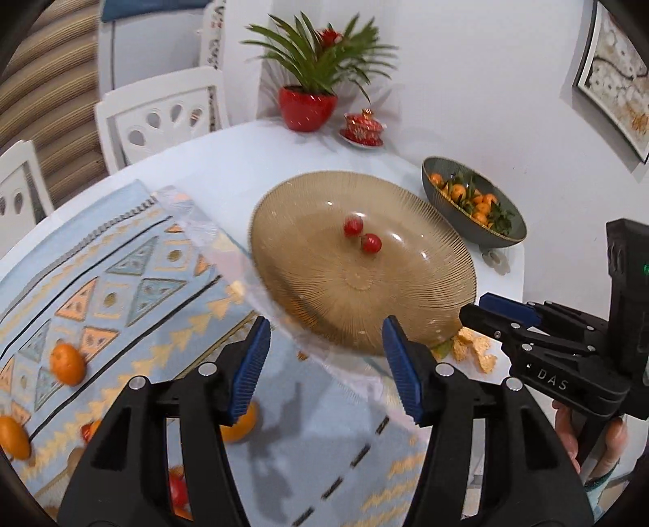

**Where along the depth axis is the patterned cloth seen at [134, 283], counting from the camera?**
Approximately 229mm

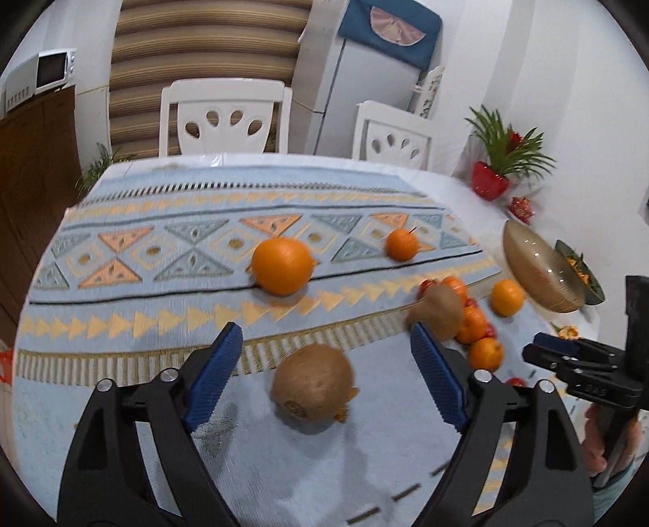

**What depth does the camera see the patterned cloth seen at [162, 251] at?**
Approximately 240mm

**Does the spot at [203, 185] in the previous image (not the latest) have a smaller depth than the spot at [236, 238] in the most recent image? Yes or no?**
No

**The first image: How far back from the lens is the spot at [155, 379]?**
Approximately 177mm

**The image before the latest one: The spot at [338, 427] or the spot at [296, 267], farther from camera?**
The spot at [296, 267]

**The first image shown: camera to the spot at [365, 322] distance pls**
Approximately 278mm

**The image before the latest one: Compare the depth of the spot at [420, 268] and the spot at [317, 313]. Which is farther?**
The spot at [420, 268]

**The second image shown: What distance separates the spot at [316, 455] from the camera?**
Approximately 141mm

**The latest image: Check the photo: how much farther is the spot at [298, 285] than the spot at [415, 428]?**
Approximately 66mm

